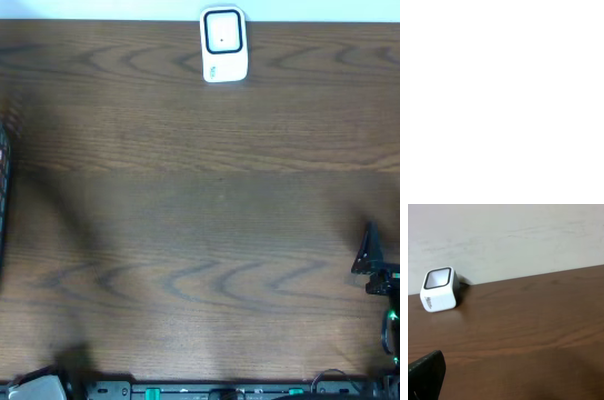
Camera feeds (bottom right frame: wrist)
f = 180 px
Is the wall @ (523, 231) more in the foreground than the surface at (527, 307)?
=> No
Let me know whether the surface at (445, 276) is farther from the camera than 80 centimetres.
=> No
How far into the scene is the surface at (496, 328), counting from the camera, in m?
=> 0.395 metres.
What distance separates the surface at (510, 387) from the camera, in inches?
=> The surface at (510, 387) sits about 10.4 inches away.
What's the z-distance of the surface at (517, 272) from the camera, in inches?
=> About 23.4 inches from the camera.
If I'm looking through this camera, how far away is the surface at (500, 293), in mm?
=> The surface at (500, 293) sits about 530 millimetres away.
